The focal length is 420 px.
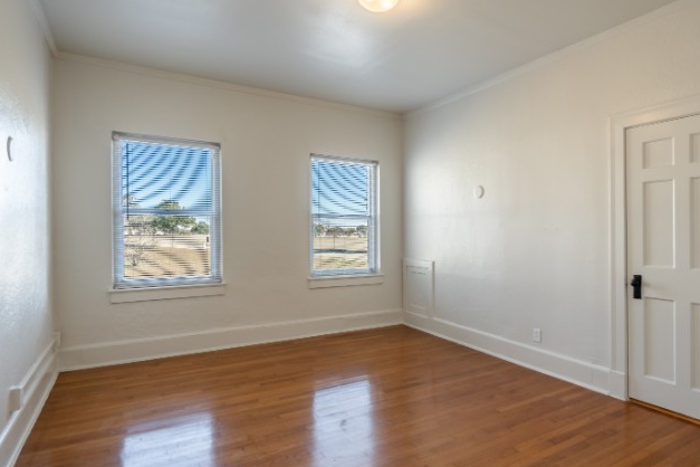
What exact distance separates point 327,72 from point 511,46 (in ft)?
6.06

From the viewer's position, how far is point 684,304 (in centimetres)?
285

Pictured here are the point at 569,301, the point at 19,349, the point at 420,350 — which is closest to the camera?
the point at 19,349

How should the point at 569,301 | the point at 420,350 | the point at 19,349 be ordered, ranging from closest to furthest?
the point at 19,349 < the point at 569,301 < the point at 420,350

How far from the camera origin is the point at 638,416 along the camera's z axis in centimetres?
291

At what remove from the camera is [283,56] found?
4.04 m

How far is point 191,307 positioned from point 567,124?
4.25m

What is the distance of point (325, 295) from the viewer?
18.0 ft

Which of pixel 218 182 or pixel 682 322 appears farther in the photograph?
pixel 218 182

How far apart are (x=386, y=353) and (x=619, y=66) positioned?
137 inches

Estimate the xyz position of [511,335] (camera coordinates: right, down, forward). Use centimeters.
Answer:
(170, 106, 424)

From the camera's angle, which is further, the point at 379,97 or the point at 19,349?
the point at 379,97

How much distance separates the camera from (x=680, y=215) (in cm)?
286

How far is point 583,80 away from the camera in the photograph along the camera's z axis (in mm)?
3529

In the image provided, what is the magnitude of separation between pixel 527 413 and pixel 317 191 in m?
3.54

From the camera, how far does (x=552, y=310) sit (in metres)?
3.81

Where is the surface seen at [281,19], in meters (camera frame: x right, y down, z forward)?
(-0.53, -1.68, 3.33)

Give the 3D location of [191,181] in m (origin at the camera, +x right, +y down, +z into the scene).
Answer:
(-1.74, -0.58, 4.76)

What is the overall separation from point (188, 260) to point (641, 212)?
14.4ft

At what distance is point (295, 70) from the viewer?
4402 mm

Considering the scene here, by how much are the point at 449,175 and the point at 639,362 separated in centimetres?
285

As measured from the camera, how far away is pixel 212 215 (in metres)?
4.85

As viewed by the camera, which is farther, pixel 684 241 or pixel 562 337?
pixel 562 337
